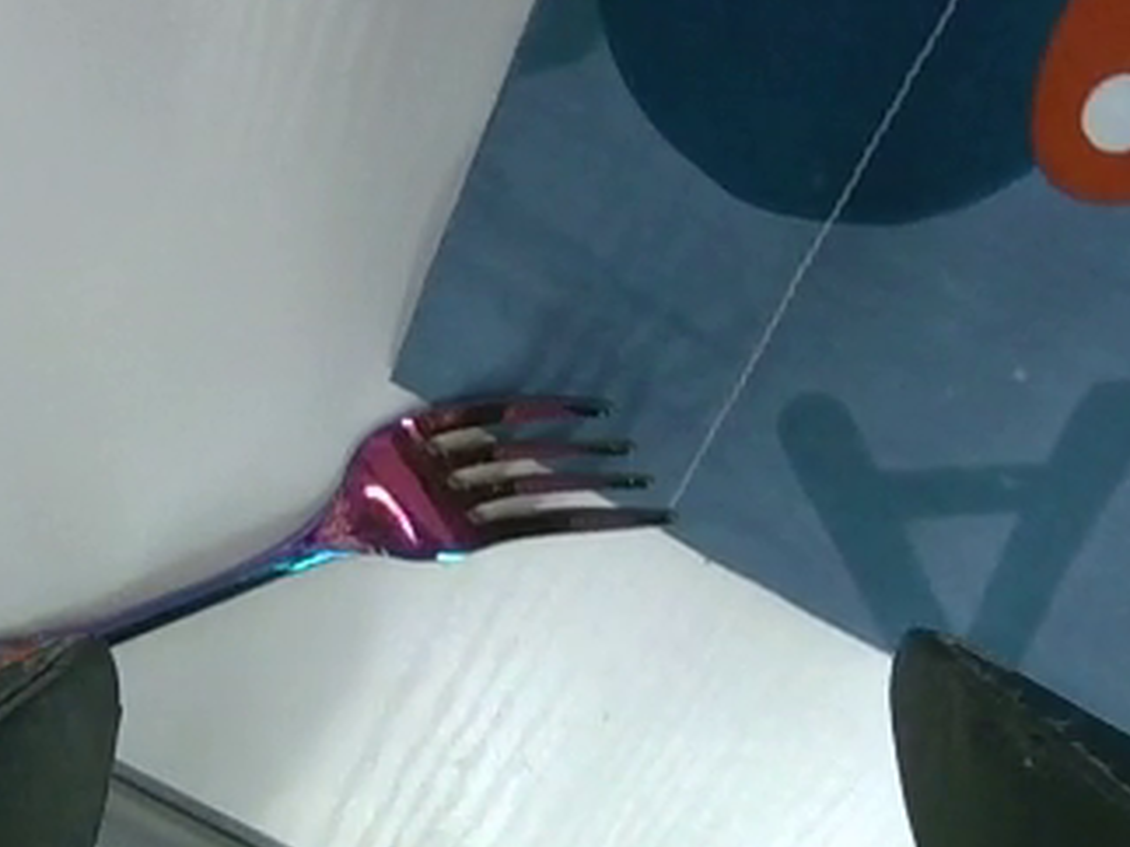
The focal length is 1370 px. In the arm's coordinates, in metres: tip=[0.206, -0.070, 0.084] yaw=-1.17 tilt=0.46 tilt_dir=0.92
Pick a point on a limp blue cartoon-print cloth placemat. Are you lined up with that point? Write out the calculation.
Limp blue cartoon-print cloth placemat: at (1037, 152)
Spot straight below the gripper: (616, 410)
Offset right in the image ≈ 0.055 m
Offset up in the image ≈ 0.043 m
Image right, in the arm's axes = (cos(yaw), sin(yaw)) = (cos(-1.17), sin(-1.17)) = (0.390, -0.921)
Image up, in the arm's axes = (-sin(yaw), cos(yaw)) = (0.921, 0.390)
Move = offset right · image right + offset up · image up = 0.055 · (0.390, -0.921) + 0.043 · (0.921, 0.390) = (0.061, -0.034) m
Goal = tip + move = (0.206, -0.070) + (0.061, -0.034) = (0.267, -0.104) m
Length of the move = √(0.061² + (-0.034)²) = 0.070 m
Lined up (within 0.02 m)? 0.070 ≥ 0.02, so no
